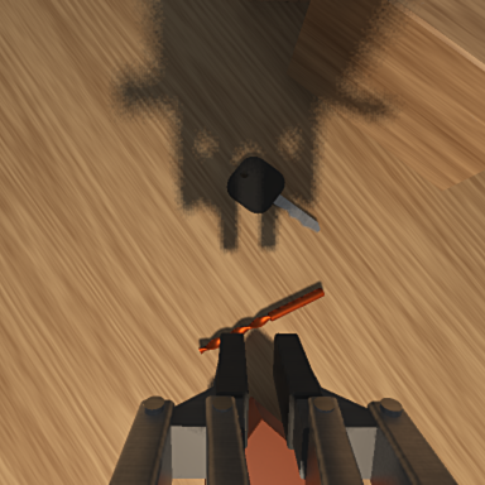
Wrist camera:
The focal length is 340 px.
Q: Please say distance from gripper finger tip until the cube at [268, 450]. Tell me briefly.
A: Looks like 41 mm.
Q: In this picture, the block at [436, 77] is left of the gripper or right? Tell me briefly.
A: The answer is right.
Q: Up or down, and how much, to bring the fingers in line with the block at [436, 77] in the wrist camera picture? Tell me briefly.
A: 97 mm up.
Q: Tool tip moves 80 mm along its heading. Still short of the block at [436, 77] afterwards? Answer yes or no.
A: No.
